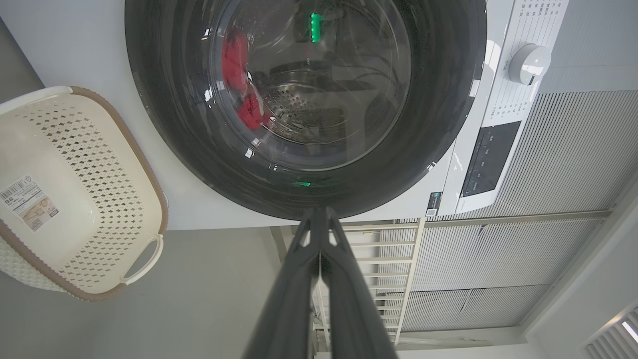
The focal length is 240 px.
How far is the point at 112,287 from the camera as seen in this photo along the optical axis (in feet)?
1.199

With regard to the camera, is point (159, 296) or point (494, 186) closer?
point (494, 186)

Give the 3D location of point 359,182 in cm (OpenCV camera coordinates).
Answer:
(7.3, -1.8, 44.0)

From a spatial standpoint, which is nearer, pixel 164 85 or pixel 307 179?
pixel 164 85

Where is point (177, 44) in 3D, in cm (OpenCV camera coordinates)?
(-19.6, -20.5, 32.6)

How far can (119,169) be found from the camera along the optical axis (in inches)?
17.74

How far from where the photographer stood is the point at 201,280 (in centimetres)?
84.7

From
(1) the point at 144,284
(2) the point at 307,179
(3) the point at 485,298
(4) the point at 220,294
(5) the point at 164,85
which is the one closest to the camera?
(5) the point at 164,85

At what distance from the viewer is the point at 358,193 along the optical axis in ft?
1.466

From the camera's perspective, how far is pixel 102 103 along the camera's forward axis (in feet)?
1.219

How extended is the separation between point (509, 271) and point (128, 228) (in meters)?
2.659

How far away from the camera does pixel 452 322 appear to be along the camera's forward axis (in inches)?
101.26

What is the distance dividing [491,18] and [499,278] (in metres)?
2.488

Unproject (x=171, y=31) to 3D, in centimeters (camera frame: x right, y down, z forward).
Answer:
(-19.8, -21.6, 31.2)

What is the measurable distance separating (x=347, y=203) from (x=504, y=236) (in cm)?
198.1

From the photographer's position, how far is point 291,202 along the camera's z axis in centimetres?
45.8

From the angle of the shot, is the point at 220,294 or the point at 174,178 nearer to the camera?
the point at 174,178

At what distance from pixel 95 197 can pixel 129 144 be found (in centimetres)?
15.1

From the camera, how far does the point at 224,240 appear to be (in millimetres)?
1039

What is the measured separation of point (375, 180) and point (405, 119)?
0.372 ft

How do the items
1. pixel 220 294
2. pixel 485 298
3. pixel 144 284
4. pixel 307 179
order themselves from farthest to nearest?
pixel 485 298
pixel 220 294
pixel 144 284
pixel 307 179

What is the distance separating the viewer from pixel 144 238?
0.463 m

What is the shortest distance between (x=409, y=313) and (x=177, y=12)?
287.5 centimetres
